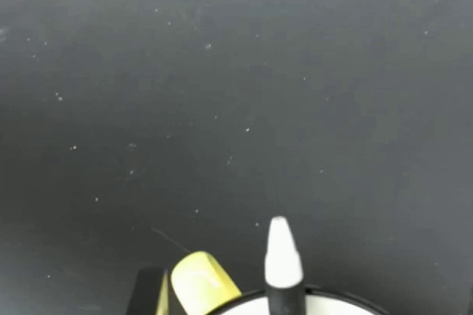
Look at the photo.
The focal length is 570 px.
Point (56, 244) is 0.000m above the work surface.
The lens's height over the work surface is 0.254m.
